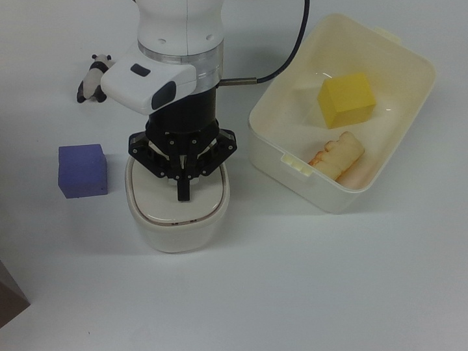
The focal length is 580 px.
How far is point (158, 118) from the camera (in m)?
0.618
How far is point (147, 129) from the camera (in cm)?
65.1
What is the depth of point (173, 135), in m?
0.655
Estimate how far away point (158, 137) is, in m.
0.655
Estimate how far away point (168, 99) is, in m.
0.561
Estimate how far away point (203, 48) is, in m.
0.556
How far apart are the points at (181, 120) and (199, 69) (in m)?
0.067
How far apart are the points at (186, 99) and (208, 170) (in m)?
0.125
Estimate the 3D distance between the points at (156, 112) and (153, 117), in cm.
1.1
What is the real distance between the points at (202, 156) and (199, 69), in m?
0.163
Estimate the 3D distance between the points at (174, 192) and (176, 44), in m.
0.231
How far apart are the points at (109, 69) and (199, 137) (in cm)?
14.2
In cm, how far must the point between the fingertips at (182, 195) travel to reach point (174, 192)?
1.8
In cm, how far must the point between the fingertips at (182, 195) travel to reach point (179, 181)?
3.6
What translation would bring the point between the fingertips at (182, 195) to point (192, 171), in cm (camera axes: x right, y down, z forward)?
1.3, -3.2, -4.2
